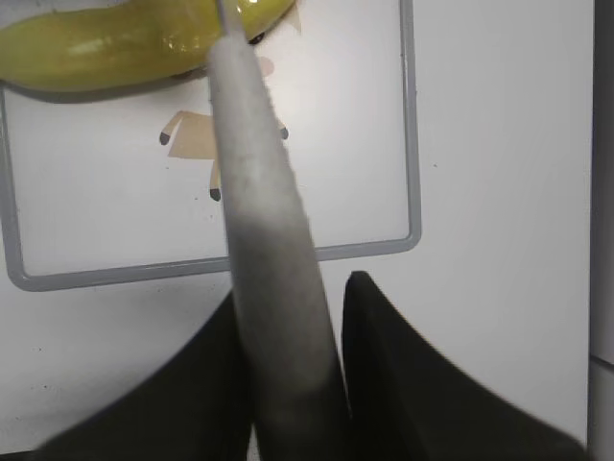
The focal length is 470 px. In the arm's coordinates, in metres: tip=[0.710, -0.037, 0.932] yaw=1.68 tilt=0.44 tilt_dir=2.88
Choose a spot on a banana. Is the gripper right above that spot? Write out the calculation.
Banana: pixel (116, 39)
Going straight down, the gripper lands at: (255, 252)
Error right in the image ≈ -0.063 m
Error up in the image ≈ 0.101 m
Image right, in the arm's axes = (cos(yaw), sin(yaw)) = (cos(1.68), sin(1.68)) = (-0.109, 0.994)
Image up, in the arm's axes = (-sin(yaw), cos(yaw)) = (-0.994, -0.109)
Move = error right × image right + error up × image up = -0.063 × (-0.109, 0.994) + 0.101 × (-0.994, -0.109) = (-0.094, -0.074) m
Target = tip + move = (0.710, -0.037) + (-0.094, -0.074) = (0.616, -0.111) m
Distance to move = √((-0.094)² + (-0.074)²) = 0.120 m
Lined up (within 0.02 m)? 0.120 ≥ 0.02, so no
